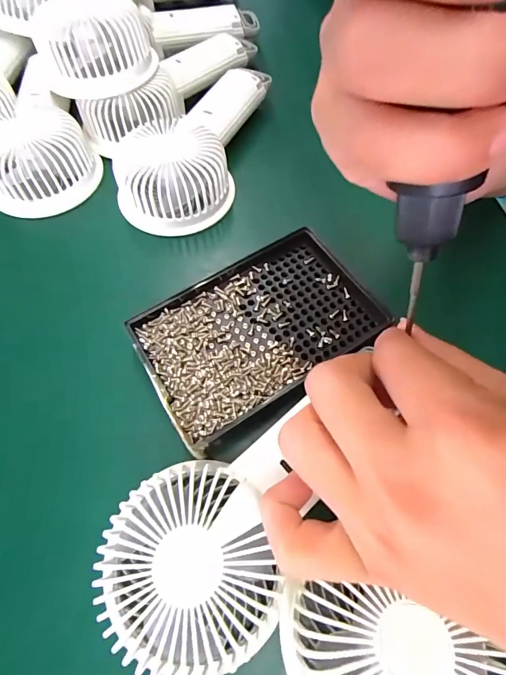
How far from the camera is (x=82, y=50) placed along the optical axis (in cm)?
26.3

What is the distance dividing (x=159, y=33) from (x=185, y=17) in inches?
1.35

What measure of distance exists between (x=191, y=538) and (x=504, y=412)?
0.12 metres

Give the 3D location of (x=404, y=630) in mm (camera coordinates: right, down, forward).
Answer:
(57, 109, 138)

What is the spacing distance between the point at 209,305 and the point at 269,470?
4.24 inches

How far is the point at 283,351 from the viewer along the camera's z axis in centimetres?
21.7

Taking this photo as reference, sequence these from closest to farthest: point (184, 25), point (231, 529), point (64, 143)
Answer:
point (231, 529)
point (64, 143)
point (184, 25)

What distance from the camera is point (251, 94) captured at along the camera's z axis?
1.031ft

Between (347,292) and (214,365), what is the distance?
9.8 centimetres

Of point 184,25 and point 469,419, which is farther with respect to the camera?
point 184,25

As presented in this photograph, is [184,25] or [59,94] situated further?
[184,25]

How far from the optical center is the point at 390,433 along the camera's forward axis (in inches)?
4.45

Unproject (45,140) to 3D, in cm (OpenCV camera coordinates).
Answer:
(-15.5, -14.7, 27.5)

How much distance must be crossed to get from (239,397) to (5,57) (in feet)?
1.27

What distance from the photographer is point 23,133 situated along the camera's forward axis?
0.27m

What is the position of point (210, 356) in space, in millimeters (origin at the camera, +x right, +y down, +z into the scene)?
(-24, 11, 213)

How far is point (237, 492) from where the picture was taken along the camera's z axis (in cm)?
16.4

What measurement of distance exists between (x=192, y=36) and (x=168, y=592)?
45.0 centimetres

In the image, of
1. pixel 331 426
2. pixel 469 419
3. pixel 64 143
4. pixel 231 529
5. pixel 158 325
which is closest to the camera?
pixel 469 419

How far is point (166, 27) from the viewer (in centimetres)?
35.4

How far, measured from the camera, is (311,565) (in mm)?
125

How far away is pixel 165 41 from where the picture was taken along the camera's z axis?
13.99 inches

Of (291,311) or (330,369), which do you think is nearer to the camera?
(330,369)
